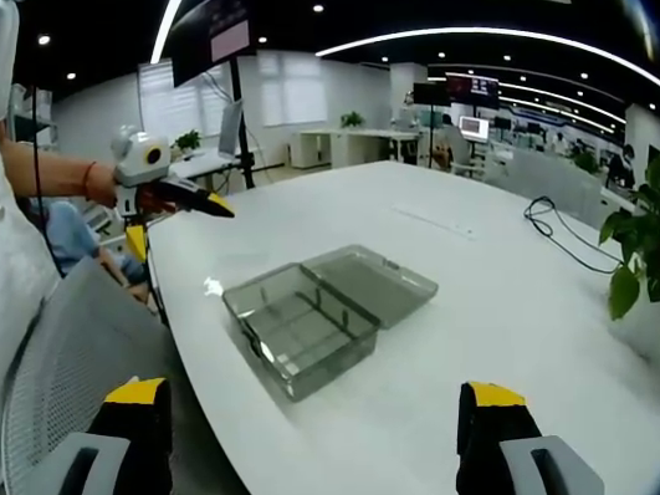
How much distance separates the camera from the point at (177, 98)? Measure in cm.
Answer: Roughly 371.7 centimeters
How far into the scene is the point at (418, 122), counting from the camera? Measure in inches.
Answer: Roughly 142.3 inches
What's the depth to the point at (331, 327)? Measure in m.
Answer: Roughly 0.309 meters
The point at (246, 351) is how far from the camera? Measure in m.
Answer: Roughly 0.277 meters
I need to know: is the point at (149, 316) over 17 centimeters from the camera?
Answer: Yep
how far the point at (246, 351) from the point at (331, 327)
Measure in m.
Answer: Roughly 0.106 meters
